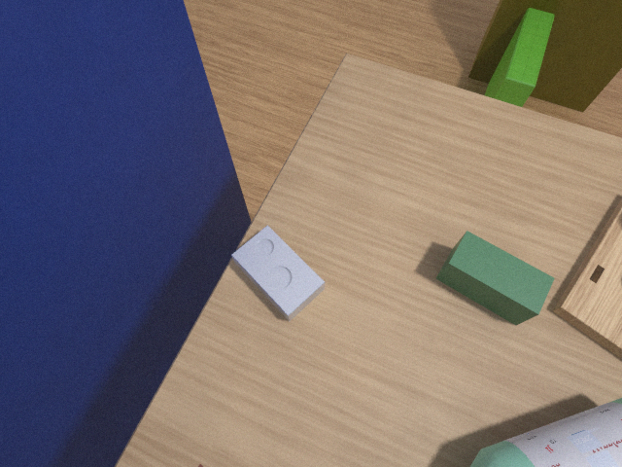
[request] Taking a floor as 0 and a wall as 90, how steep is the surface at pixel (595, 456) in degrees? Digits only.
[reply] 23
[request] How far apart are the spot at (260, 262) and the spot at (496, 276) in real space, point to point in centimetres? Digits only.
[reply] 20.5
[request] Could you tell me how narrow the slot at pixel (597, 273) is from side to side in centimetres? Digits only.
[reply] 0.7
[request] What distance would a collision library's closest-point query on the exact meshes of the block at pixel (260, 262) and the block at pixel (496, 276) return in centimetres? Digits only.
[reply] 10.6
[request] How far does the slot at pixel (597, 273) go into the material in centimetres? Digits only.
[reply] 1.1
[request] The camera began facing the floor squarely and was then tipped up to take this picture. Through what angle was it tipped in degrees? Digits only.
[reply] 25
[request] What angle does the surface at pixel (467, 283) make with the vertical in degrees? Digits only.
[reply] 0
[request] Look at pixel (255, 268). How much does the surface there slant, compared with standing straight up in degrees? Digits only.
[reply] 90
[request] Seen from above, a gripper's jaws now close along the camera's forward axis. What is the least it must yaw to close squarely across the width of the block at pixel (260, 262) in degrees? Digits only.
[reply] 46
